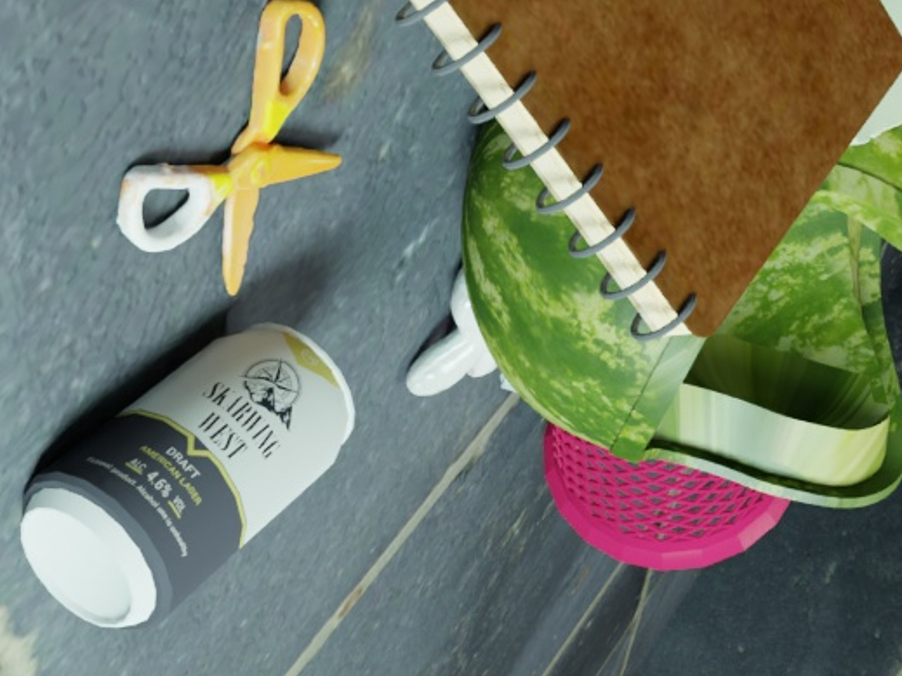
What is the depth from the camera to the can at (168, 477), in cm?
57.4
